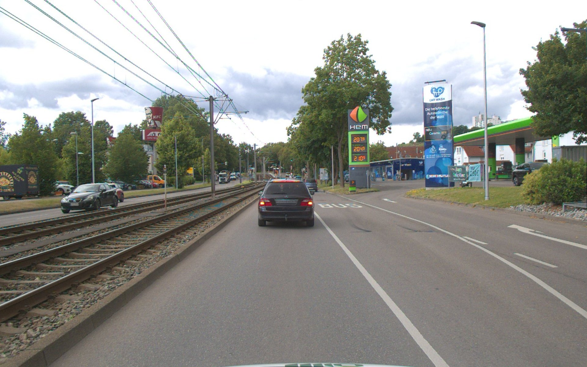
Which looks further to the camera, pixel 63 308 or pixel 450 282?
pixel 450 282

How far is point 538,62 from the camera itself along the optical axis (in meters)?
24.2

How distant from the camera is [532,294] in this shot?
21.8 feet

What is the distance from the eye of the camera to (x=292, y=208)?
47.0 ft

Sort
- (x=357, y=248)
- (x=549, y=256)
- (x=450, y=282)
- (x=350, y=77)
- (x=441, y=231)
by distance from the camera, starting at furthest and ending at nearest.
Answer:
1. (x=350, y=77)
2. (x=441, y=231)
3. (x=357, y=248)
4. (x=549, y=256)
5. (x=450, y=282)

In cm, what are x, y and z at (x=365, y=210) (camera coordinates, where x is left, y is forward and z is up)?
(-328, 2420, -139)

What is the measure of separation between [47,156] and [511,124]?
143 ft

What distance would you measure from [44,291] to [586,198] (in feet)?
59.8

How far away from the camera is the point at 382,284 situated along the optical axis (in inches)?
292

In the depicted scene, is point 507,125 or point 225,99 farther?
point 507,125

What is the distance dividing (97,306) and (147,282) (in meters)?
1.21

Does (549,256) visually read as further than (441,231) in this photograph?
No

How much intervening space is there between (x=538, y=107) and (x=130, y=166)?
210 ft

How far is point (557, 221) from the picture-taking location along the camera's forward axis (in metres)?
15.4

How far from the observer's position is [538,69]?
24.3m

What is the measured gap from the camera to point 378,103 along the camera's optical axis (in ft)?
183

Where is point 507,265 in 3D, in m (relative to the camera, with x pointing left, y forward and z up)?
(-3.77, 8.90, -1.46)

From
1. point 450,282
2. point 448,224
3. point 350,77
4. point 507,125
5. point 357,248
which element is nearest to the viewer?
point 450,282

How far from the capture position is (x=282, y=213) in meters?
14.4

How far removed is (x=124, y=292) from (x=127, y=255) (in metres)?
3.20

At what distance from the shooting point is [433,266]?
880 cm

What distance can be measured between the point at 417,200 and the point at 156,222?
1945 centimetres

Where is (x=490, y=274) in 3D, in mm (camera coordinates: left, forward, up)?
(-3133, 8034, -1461)
